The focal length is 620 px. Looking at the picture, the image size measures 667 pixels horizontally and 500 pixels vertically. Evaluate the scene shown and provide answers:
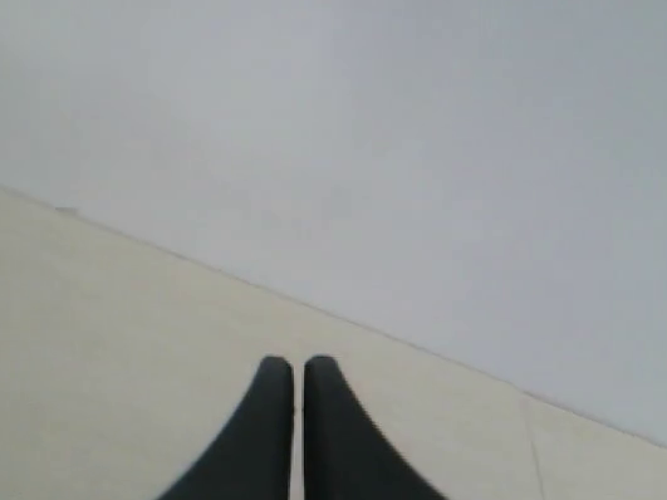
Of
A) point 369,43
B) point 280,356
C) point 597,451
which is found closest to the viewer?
point 369,43

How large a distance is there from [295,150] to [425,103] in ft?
0.434

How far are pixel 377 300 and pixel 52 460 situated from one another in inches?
14.68

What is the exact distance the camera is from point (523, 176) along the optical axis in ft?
1.978

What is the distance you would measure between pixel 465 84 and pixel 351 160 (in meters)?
0.128

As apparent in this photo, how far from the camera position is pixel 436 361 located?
772 millimetres

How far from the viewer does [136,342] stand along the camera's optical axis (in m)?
0.610

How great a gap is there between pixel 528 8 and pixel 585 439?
528mm

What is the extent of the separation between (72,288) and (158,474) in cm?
21.6

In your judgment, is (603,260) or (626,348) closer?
(603,260)

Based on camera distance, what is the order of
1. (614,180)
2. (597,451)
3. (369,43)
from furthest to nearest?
(597,451), (614,180), (369,43)

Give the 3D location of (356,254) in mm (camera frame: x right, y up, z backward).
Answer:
(25, -5, -681)

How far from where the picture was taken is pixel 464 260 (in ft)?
2.208

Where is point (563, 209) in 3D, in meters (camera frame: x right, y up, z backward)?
(0.226, 0.041, -0.622)

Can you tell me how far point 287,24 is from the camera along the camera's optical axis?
531 mm

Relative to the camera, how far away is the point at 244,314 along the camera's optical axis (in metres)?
0.698

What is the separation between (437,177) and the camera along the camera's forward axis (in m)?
0.612

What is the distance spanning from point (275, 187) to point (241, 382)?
0.201 meters

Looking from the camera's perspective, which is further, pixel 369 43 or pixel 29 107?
pixel 29 107

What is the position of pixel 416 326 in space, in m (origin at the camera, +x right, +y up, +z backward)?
(0.098, -0.090, -0.740)

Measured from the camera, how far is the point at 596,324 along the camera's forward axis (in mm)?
715

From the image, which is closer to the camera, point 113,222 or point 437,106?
point 437,106

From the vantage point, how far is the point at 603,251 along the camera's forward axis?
651 millimetres
